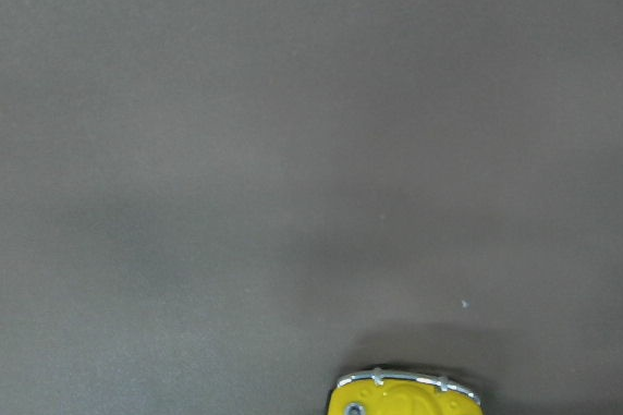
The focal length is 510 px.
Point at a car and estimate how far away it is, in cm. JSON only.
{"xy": [381, 411], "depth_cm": 14.5}
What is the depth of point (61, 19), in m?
0.122
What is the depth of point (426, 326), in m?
0.151
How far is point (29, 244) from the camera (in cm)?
14.7
